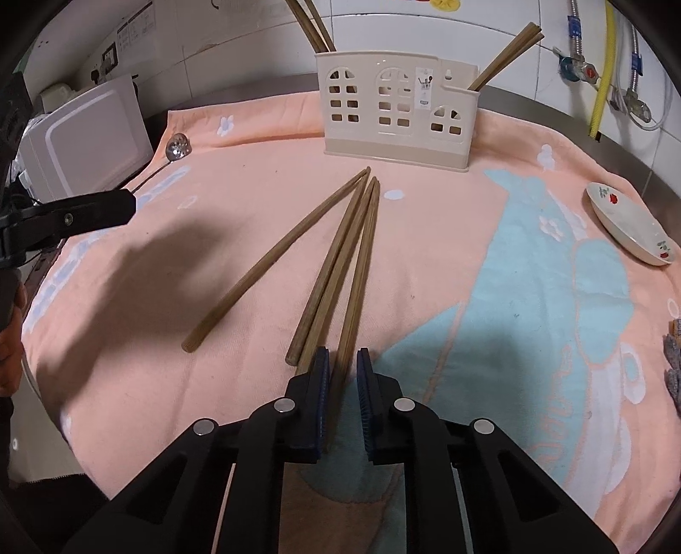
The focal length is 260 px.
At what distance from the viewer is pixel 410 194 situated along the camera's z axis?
0.238 meters

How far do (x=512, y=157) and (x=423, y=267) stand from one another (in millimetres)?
315

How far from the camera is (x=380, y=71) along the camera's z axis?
210 mm

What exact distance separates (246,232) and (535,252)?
0.248 meters

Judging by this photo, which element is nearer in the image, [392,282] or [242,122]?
[392,282]

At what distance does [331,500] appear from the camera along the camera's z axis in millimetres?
85

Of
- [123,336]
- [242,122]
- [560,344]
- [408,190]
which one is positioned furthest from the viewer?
[242,122]

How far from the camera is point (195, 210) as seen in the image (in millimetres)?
246

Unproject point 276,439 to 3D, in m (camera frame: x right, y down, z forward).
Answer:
(-0.018, 0.042, 0.063)

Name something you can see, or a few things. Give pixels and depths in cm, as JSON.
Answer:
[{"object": "towel", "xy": [426, 264], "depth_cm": 17.2}, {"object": "cream utensil holder", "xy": [396, 111], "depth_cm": 24.4}]

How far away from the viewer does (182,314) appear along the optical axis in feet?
0.505

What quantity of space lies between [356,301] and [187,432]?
112mm

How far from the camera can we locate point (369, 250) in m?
0.183

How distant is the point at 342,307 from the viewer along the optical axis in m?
0.151

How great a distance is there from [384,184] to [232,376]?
22.5cm

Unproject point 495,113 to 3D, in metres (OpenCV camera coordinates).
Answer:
(0.230, -0.261, 0.270)

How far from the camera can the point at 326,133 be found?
299 mm

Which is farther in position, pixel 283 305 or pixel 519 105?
pixel 519 105
